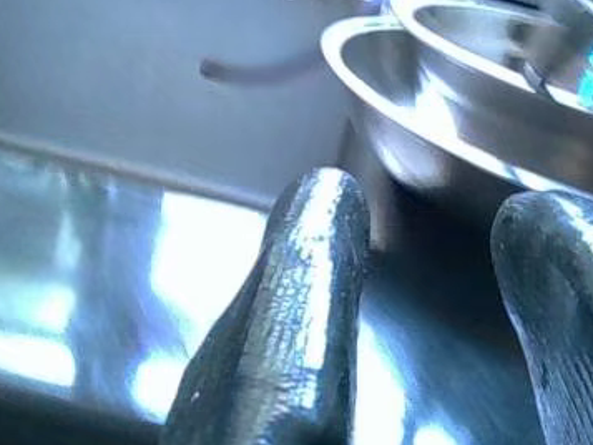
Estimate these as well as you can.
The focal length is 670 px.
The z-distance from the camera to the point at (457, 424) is 145 millimetres.
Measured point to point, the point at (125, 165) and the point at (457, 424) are 575 millimetres apart.
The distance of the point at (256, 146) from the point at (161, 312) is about 491 millimetres.
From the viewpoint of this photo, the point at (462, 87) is 208 millimetres away.
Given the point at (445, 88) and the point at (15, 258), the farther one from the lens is the point at (445, 88).
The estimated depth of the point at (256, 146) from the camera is 640 millimetres.
